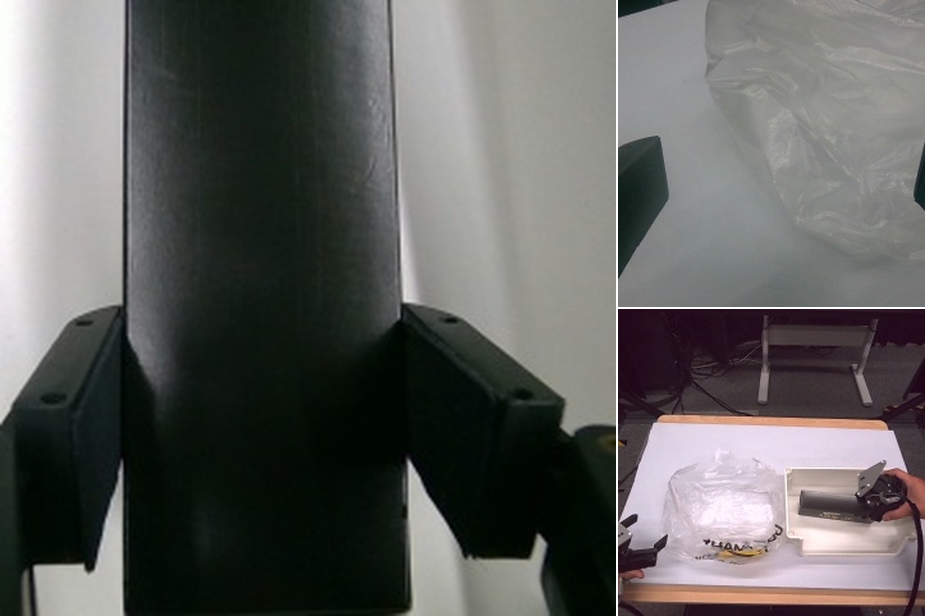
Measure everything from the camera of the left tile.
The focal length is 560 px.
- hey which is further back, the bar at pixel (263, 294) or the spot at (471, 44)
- Of the bar at pixel (263, 294) and the spot at (471, 44), the one farther from the camera is the spot at (471, 44).
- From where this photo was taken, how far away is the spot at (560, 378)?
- Along the camera's viewing axis, the spot at (560, 378) is 6.5 in out.
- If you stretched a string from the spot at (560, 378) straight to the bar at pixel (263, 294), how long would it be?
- Taking depth into account, the spot at (560, 378) and the bar at pixel (263, 294) are 4.4 in apart.
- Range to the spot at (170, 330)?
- In camera coordinates, the spot at (170, 330) has a depth of 3.2 in.
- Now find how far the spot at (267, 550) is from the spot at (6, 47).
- The distance from the spot at (6, 47) to the spot at (267, 550) is 5.6 in.
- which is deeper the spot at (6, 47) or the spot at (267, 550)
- Between the spot at (267, 550) and the spot at (6, 47), the one that lies farther from the camera is the spot at (6, 47).
